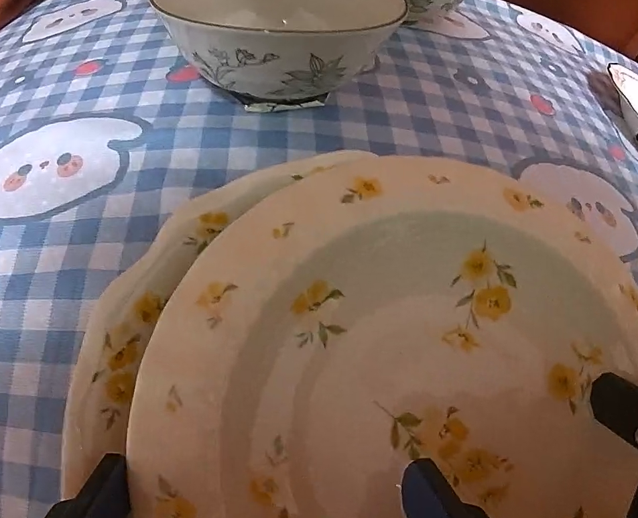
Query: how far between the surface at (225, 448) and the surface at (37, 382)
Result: about 3.8 inches
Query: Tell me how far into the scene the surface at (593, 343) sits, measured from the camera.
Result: about 5.5 inches
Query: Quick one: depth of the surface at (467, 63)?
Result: about 11.7 inches
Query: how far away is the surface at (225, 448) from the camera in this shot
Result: about 4.0 inches
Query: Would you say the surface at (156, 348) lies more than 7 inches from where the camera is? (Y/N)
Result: N
